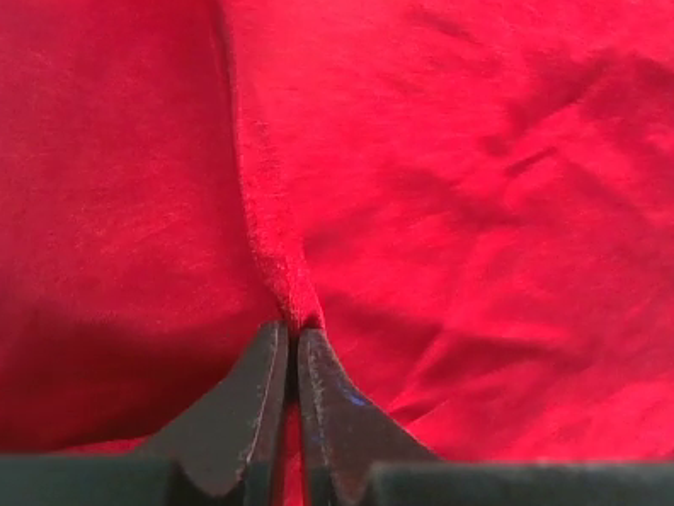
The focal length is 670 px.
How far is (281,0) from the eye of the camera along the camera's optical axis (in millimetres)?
173

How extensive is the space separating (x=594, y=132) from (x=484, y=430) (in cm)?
10.5

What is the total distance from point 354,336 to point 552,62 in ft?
0.34

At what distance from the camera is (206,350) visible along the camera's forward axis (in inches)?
6.96

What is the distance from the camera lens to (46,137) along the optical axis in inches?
6.07

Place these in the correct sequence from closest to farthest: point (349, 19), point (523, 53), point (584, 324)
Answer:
point (349, 19)
point (523, 53)
point (584, 324)

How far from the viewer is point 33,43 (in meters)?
0.15

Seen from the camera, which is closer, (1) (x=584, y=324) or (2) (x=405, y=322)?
(2) (x=405, y=322)

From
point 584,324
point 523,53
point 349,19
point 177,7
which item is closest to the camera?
point 177,7

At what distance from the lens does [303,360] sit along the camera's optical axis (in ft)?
0.39

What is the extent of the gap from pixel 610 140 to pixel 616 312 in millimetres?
61

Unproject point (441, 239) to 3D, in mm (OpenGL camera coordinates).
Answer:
(32, 4, -207)

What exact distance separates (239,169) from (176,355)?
5.2 cm

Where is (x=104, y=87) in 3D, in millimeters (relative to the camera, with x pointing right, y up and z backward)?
(-56, 40, -157)

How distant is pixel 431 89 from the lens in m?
0.20

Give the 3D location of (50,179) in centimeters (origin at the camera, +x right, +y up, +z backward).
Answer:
(-6.9, 1.8, -15.6)

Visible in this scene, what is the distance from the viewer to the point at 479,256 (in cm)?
21.3

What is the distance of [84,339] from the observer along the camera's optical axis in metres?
0.17

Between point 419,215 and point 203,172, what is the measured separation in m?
0.07

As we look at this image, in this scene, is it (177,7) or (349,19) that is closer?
(177,7)

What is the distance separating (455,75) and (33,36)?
115mm

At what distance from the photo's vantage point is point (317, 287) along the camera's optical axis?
0.19 m

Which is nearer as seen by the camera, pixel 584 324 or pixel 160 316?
pixel 160 316
